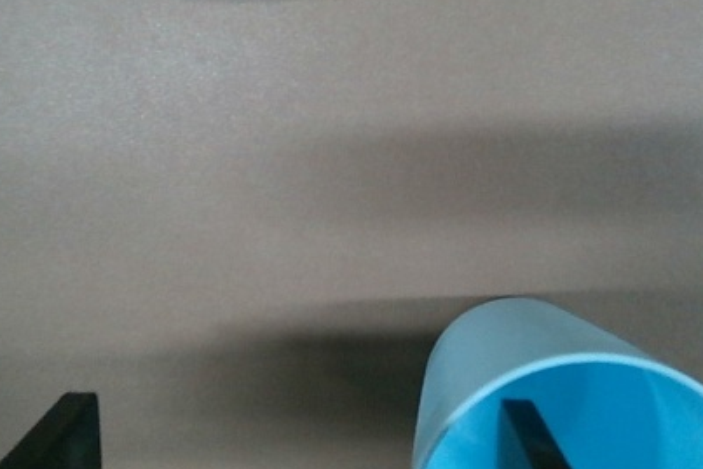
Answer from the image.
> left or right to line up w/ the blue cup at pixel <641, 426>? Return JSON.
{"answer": "right"}
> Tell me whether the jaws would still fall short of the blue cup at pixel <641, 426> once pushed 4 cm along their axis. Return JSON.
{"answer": false}
